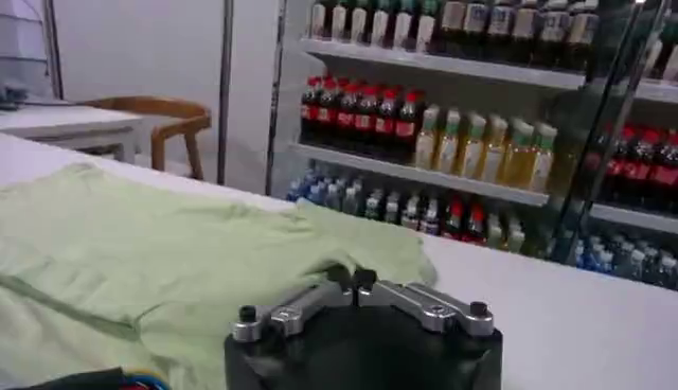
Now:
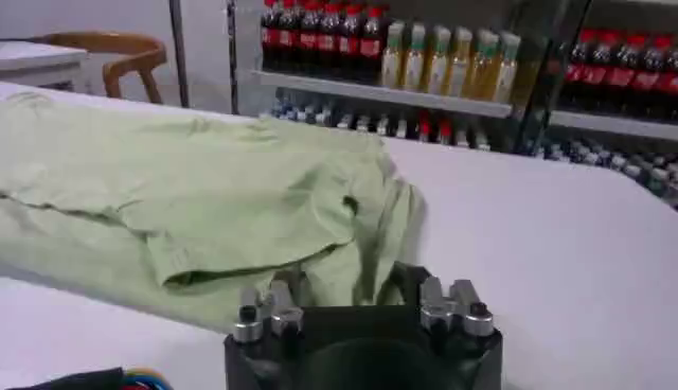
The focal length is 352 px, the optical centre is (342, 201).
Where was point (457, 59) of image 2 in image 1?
[491, 146]
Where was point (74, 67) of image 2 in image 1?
[127, 131]
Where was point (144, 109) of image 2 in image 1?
[188, 188]
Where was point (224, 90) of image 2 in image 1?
[260, 157]
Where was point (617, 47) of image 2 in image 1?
[659, 145]
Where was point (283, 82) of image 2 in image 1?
[317, 154]
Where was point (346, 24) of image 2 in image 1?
[383, 106]
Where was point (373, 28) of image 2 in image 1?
[409, 111]
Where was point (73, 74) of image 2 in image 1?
[124, 137]
